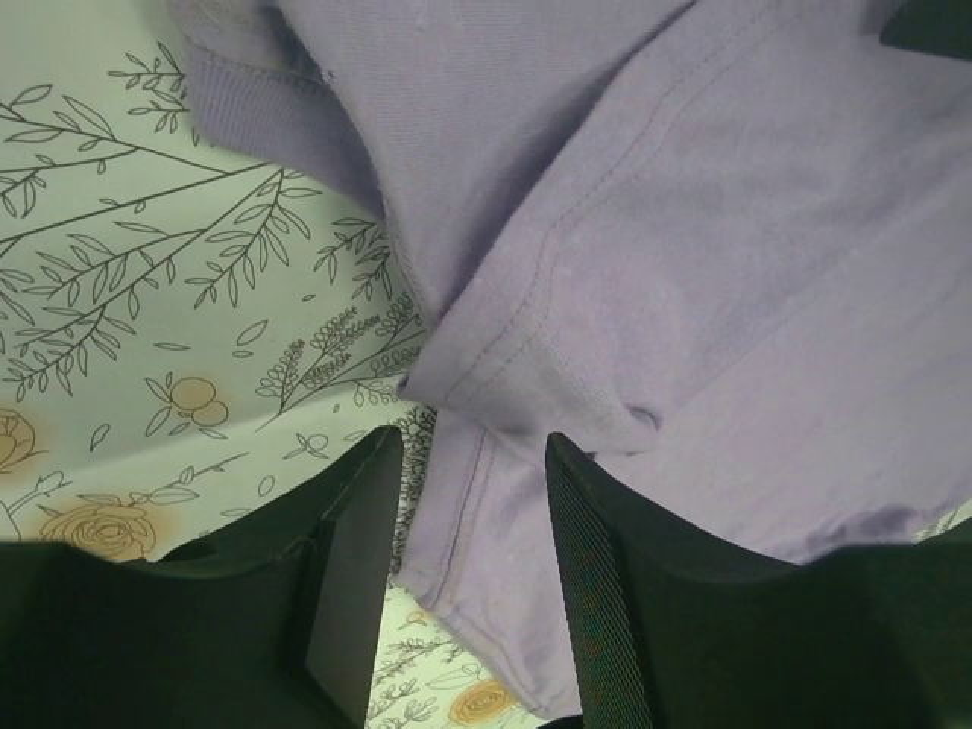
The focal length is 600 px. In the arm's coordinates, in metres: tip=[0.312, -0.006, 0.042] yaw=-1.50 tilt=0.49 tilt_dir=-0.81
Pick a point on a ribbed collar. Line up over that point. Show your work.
Ribbed collar: pixel (230, 100)
Going straight down, the gripper lands at: (458, 426)
Gap right in the picture ≈ -0.040 m
Gap up in the picture ≈ 0.078 m
Picture right, in the arm's axes = (cos(yaw), sin(yaw)) = (cos(-1.50), sin(-1.50)) = (0.071, -0.997)
Picture up, in the arm's axes = (-sin(yaw), cos(yaw)) = (0.997, 0.071)
Move = gap right * picture right + gap up * picture up = -0.040 * (0.071, -0.997) + 0.078 * (0.997, 0.071) = (0.075, 0.045) m
New position = tip + move = (0.312, -0.006) + (0.075, 0.045) = (0.387, 0.039) m
Length of the move = sqrt(0.075^2 + 0.045^2) = 0.087 m
Already lined up (within 0.02 m)? 0.087 >= 0.02, so no
